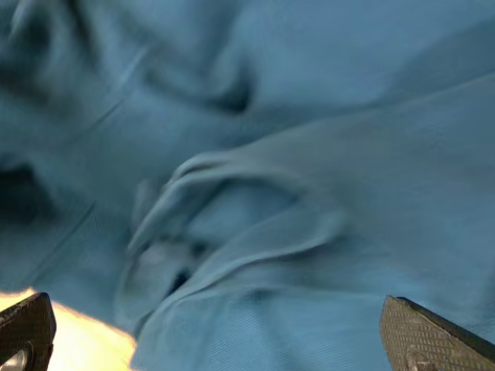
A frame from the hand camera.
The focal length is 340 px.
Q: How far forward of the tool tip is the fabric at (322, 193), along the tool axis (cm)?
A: Approximately 7.6 cm.
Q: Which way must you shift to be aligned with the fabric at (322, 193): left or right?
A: Confirmed: right.
